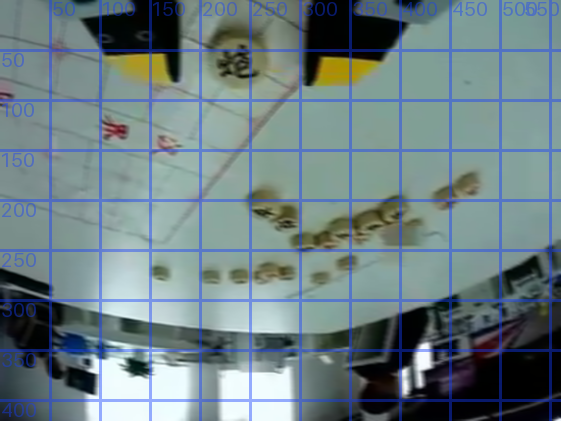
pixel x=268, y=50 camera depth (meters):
0.121
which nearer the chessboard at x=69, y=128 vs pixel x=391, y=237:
chessboard at x=69, y=128
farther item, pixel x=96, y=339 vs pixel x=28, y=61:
pixel x=96, y=339
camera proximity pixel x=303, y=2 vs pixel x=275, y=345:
pixel x=303, y=2
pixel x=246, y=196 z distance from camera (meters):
0.224
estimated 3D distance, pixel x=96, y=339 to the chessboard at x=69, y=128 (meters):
2.193
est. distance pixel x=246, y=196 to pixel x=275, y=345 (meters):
4.277
